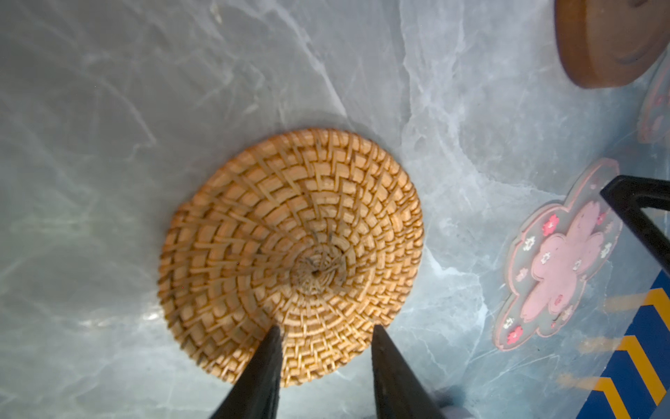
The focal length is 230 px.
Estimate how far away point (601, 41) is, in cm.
11.3
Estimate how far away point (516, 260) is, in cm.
16.4
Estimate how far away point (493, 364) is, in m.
0.20
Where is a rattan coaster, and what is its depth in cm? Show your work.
Position in the image: (290, 254)
Edges: (189, 357), (395, 160)
Apparent size = √((395 - 189)² + (357 - 160)²) = 285 px
Real size ≈ 10.4 cm
Distance from the camera = focal length × real size / apparent size = 230 × 10.4 / 285 = 8.4 cm
